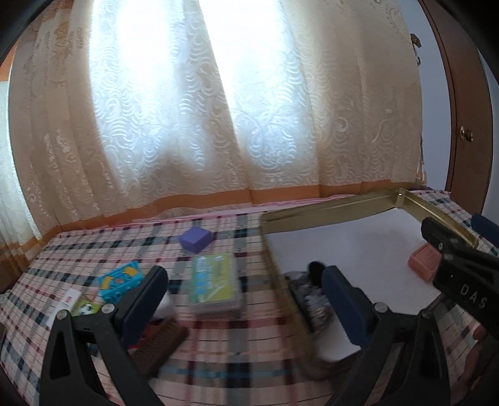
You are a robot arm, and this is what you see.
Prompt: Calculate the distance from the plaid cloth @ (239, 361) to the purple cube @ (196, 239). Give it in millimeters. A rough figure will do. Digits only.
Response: 182

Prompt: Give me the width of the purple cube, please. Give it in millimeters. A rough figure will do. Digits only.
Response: 46

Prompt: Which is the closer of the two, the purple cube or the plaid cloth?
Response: plaid cloth

